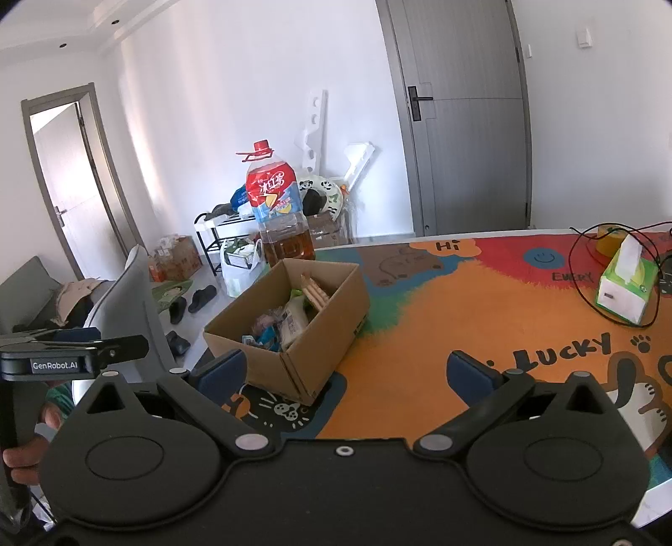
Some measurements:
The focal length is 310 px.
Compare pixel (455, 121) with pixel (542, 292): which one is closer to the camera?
Pixel (542, 292)
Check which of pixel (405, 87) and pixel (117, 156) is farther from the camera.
Pixel (117, 156)
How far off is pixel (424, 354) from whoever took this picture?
0.43 m
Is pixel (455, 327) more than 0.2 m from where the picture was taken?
Yes
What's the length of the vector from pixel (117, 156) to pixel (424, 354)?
3.00 m
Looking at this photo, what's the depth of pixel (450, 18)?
1.37 m
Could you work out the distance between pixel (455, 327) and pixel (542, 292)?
0.19 m
